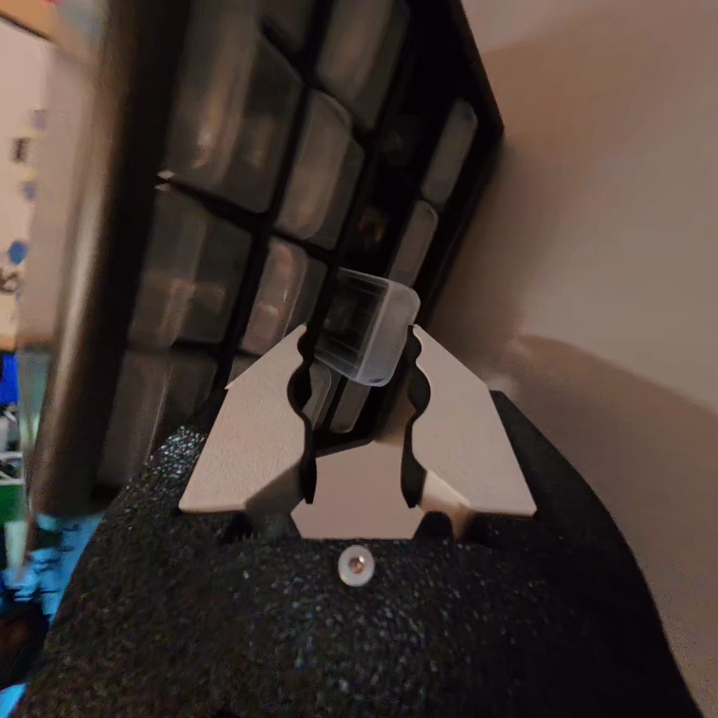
**Assess if the black cabinet at (484, 147) is at a larger distance from the camera than point (217, 148). Answer yes or no.**
Yes.

**Please report the distance between the lens and the beige wall at (583, 194). [cm] Round it. Number only.**
19

**camera distance: point (674, 94) less than point (433, 471)? Answer yes or no.**
No.

**Along the camera's depth axis, how much farther is point (395, 384) than point (446, 507)? [cm] Round it. Number only.**
19

**Find the depth of point (557, 297). [cm] Round it. Number only.**
20

